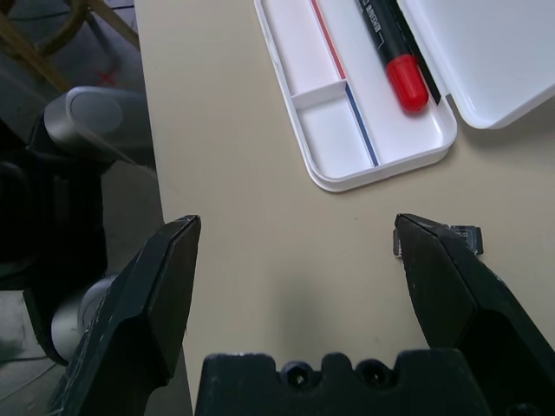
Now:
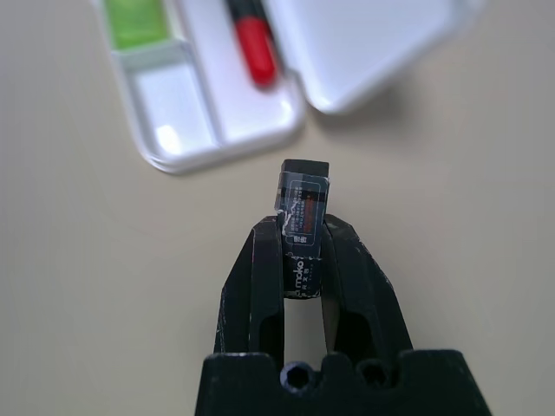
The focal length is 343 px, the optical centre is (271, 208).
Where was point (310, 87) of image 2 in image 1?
[465, 108]
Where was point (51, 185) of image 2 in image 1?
[239, 203]
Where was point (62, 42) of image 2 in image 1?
[247, 94]
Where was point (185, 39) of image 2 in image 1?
[342, 79]
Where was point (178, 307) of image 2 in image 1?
[342, 309]
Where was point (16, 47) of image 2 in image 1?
[216, 101]
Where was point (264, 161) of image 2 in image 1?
[418, 180]
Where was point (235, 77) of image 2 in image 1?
[388, 107]
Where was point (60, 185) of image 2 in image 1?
[246, 203]
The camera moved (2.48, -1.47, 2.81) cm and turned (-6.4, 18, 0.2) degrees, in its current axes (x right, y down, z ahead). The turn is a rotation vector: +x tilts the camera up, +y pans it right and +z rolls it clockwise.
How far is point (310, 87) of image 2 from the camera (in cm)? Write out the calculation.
Match in image 1: (465, 108)
Lens distortion: small
Without the rotation = (465, 108) rotated by (6.4, -18, -0.2) degrees = (345, 78)
Disparity in x = 345 − 310 = 35 px
Pixels from centre = 345 − 271 = 74 px
Depth = (focal length × move right − pixels from centre × move ahead) / disparity = (343 × 2.48 − 74 × 2.81) / 35 = (850.64 − 207.94) / 35 = 642.7 / 35 = 18.4 cm
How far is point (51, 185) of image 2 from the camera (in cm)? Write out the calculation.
Match in image 1: (239, 203)
Lens distortion: small
Without the rotation = (239, 203) rotated by (6.4, -18, -0.2) degrees = (122, 162)
Disparity in x = 122 − 51 = 71 px
Pixels from centre = 122 − 271 = -149 px
Depth = (focal length × move right − pixels from centre × move ahead) / disparity = (343 × 2.48 − (-149) × 2.81) / 71 = (850.64 − (-418.69)) / 71 = 1269.33 / 71 = 17.9 cm
